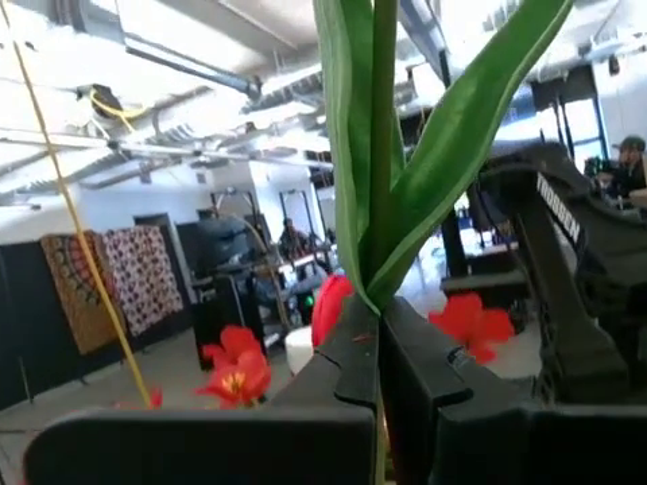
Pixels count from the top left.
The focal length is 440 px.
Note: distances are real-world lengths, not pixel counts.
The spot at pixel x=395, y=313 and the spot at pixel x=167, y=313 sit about 5.71 meters from each other.
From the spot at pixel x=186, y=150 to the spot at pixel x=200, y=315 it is 2.09 meters.
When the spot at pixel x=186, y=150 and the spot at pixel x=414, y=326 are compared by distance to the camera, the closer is the spot at pixel x=414, y=326.
